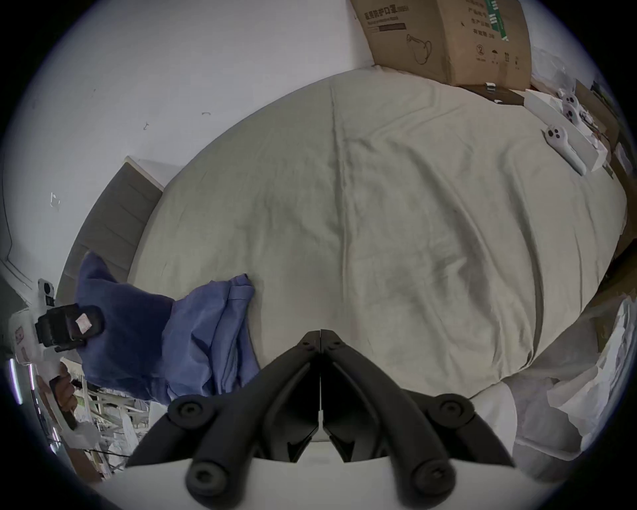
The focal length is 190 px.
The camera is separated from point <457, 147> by 206mm.
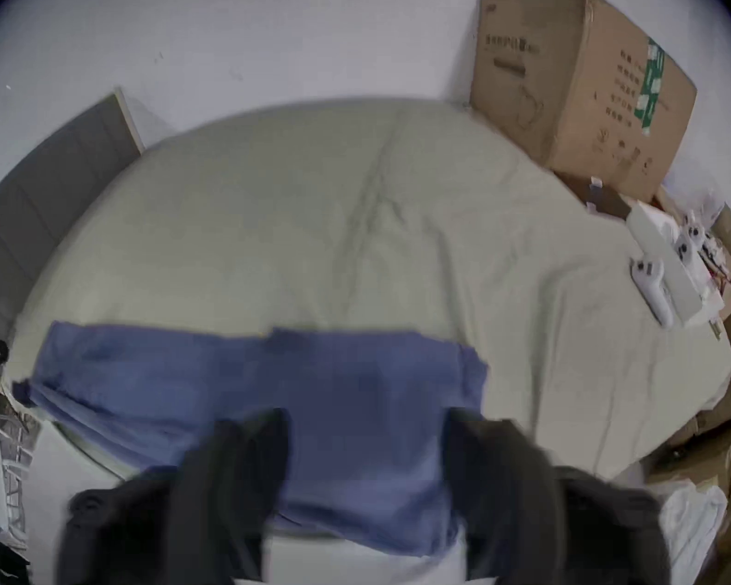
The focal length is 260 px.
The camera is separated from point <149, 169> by 644mm.
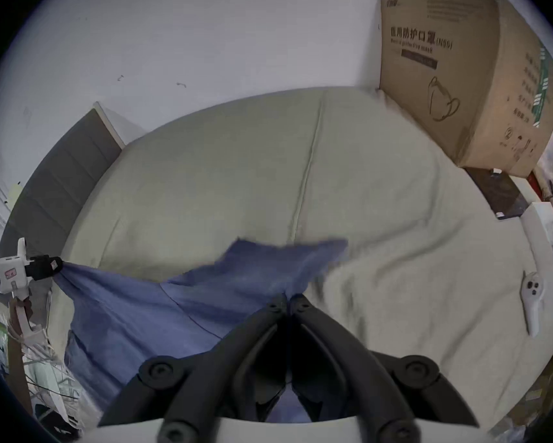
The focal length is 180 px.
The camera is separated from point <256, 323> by 76mm.
